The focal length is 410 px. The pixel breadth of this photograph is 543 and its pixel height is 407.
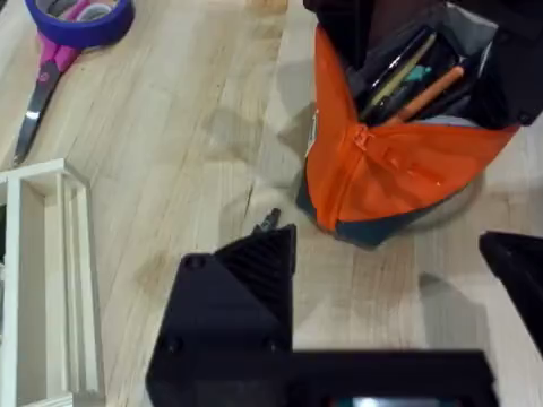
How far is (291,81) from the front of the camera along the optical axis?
15.73 inches

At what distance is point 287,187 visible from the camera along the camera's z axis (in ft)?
1.152

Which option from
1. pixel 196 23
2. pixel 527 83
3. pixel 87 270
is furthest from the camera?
pixel 196 23

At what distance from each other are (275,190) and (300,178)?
2.4 cm

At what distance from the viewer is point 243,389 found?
10.9 cm

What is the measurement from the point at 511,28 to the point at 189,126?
271 millimetres

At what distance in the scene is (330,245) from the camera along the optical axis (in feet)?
1.066

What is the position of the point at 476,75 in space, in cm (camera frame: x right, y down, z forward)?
(17.2, -10.7, 33.6)

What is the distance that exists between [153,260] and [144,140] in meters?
0.117

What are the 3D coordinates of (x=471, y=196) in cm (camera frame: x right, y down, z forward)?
(16.5, -0.6, 33.2)

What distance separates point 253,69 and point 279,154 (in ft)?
0.336

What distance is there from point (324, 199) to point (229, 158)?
0.118 metres

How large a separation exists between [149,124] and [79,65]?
11.4cm

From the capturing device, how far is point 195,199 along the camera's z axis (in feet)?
1.162

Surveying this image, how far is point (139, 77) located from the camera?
41.9cm

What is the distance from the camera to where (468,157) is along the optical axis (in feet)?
0.848

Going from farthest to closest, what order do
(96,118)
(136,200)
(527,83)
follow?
1. (96,118)
2. (136,200)
3. (527,83)

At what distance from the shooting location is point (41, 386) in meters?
0.285

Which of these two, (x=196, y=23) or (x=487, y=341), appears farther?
(x=196, y=23)

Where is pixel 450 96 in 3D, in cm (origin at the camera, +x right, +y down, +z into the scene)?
(14.7, -8.8, 33.2)

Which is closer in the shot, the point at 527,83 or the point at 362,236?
the point at 527,83

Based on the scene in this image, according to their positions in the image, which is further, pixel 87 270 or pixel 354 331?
pixel 87 270

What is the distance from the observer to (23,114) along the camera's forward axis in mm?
411
